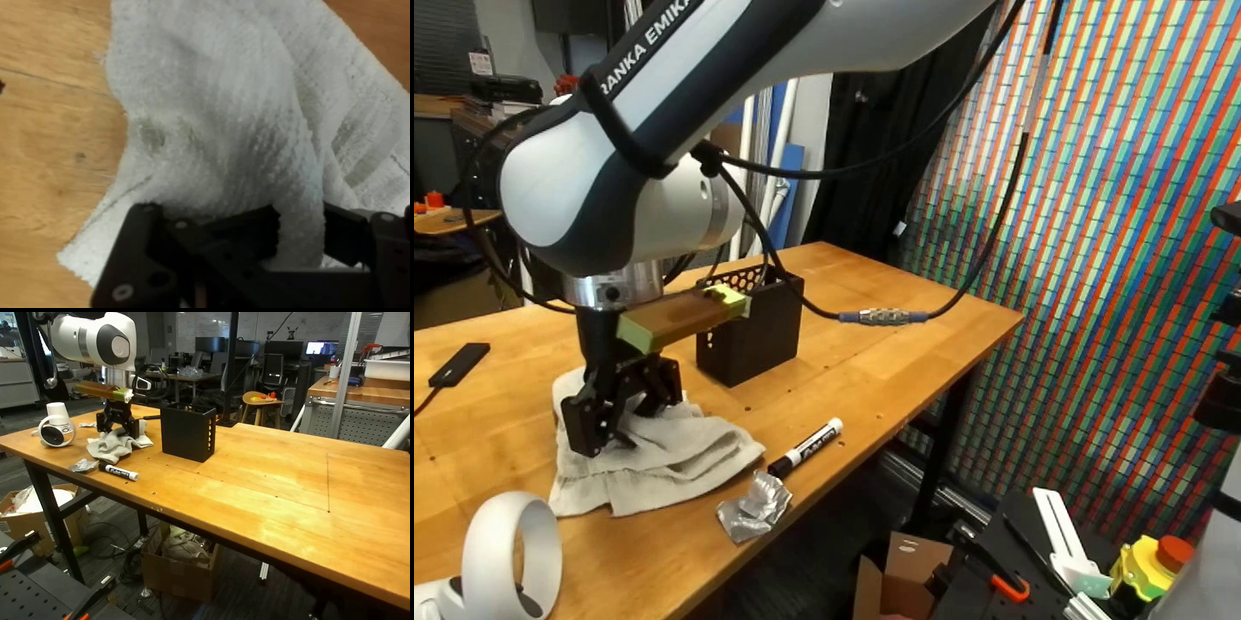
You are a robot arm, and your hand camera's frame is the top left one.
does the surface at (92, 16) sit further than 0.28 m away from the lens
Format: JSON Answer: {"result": false}
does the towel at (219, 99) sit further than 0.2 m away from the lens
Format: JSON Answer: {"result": false}
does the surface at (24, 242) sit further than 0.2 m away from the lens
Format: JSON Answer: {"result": false}
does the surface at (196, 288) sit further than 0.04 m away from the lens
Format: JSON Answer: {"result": true}
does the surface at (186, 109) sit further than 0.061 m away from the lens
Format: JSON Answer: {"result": true}
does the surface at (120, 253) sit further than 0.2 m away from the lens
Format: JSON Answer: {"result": false}
